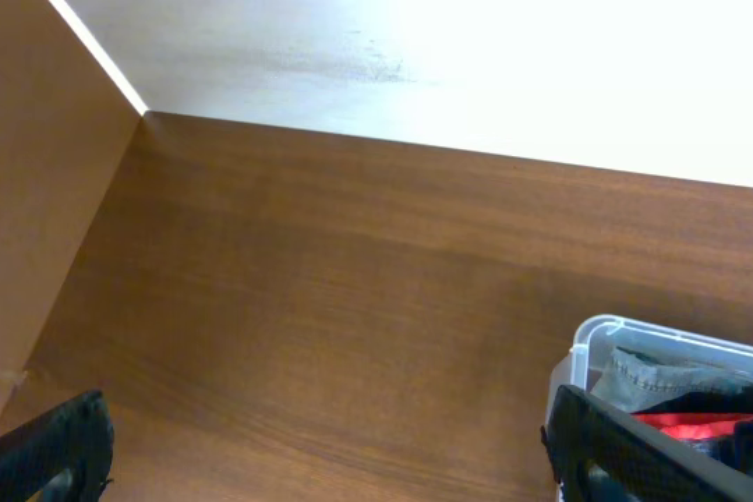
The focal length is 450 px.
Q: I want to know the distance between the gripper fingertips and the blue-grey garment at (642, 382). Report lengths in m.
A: 0.400
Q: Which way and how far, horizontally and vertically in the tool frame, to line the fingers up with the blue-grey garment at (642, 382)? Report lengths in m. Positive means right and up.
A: 0.263, -0.198
